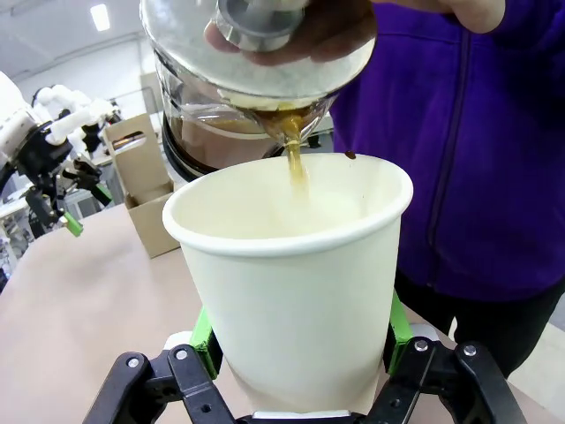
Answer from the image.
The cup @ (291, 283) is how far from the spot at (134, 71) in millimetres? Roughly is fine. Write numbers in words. Six thousand four hundred forty-six millimetres.
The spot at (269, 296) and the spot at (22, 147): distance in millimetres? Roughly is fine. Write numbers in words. Four hundred eighty-six millimetres.
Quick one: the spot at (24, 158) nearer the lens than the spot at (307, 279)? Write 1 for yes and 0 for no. 0
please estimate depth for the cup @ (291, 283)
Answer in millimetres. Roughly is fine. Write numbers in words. Seventy-three millimetres.
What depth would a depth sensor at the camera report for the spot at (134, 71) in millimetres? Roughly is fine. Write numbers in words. Five thousand one hundred seventy-three millimetres.
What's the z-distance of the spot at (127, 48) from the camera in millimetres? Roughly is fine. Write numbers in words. Four thousand nine hundred fifty-one millimetres.
